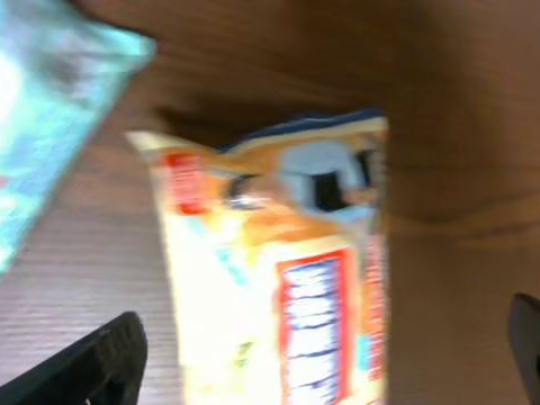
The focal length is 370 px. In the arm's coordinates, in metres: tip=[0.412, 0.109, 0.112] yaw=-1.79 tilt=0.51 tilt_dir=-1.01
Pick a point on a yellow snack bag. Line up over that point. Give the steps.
Yellow snack bag: pixel (270, 203)
Where the gripper would land: (257, 269)
Error right in the image ≈ 0.005 m
Error up in the image ≈ 0.029 m
Image right, in the arm's axes = (cos(yaw), sin(yaw)) = (cos(-1.79), sin(-1.79)) = (-0.217, -0.976)
Image up, in the arm's axes = (-sin(yaw), cos(yaw)) = (0.976, -0.217)
Move = error right * image right + error up * image up = 0.005 * (-0.217, -0.976) + 0.029 * (0.976, -0.217) = (0.027, -0.011) m
Target = tip + move = (0.412, 0.109) + (0.027, -0.011) = (0.439, 0.098) m
Distance to move = sqrt(0.027^2 + (-0.011)^2) = 0.029 m
Lined up to begin with (within 0.02 m)? 0.029 >= 0.02, so no
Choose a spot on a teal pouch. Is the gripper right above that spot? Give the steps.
Teal pouch: pixel (47, 62)
Where the gripper would land: (257, 269)
Error right in the image ≈ -0.085 m
Error up in the image ≈ 0.091 m
Image right, in the arm's axes = (cos(yaw), sin(yaw)) = (cos(-1.79), sin(-1.79)) = (-0.217, -0.976)
Image up, in the arm's axes = (-sin(yaw), cos(yaw)) = (0.976, -0.217)
Move = error right * image right + error up * image up = -0.085 * (-0.217, -0.976) + 0.091 * (0.976, -0.217) = (0.107, 0.063) m
Target = tip + move = (0.412, 0.109) + (0.107, 0.063) = (0.519, 0.172) m
Distance to move = sqrt(0.107^2 + 0.063^2) = 0.124 m
Lined up (within 0.02 m)? 0.124 >= 0.02, so no
